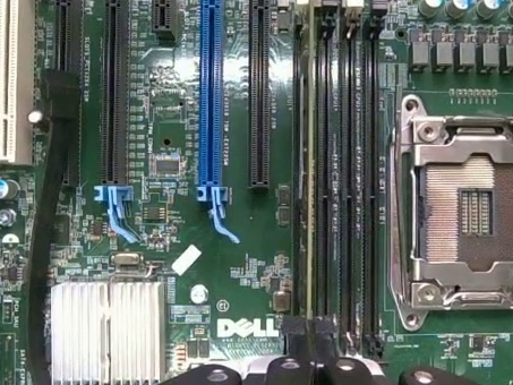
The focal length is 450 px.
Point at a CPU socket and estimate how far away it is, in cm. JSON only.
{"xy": [473, 200], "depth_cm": 19.5}
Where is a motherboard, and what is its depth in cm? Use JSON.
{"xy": [234, 125], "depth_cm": 19.4}
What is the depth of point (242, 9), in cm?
19.6
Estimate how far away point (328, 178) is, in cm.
19.2
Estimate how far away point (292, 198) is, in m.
0.194
